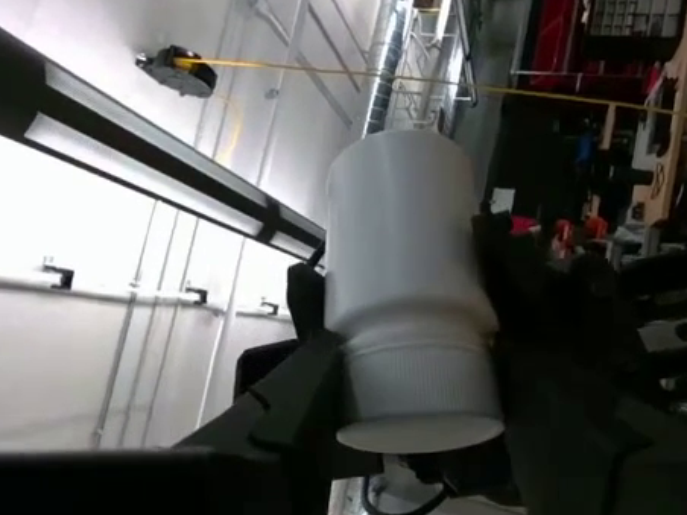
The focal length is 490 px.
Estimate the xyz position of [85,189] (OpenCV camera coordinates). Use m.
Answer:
(-1.087, -0.289, 2.125)

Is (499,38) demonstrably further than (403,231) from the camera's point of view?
Yes

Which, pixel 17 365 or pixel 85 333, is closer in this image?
pixel 17 365

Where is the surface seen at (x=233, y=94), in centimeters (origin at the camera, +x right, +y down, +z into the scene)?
(-62.0, -92.1, 282.7)

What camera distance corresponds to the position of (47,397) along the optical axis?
2.20 m

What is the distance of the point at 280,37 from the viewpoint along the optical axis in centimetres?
309.6

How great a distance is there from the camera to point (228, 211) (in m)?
1.84

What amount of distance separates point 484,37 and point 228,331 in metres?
3.84

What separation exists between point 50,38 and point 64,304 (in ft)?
3.50

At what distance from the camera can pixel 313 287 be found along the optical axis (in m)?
0.11

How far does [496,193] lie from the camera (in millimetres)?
4632

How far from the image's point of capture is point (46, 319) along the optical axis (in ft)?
6.91

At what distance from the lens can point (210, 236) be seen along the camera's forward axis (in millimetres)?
2935

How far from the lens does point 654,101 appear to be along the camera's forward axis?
2054 millimetres

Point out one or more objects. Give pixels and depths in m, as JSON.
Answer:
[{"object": "white pill bottle", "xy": [411, 295], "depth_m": 0.094}]

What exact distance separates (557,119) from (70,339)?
13.828 ft

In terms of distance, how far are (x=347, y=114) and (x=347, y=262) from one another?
13.600ft

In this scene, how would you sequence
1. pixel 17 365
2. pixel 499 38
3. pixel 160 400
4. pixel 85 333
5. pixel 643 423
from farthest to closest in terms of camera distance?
pixel 499 38, pixel 160 400, pixel 85 333, pixel 17 365, pixel 643 423
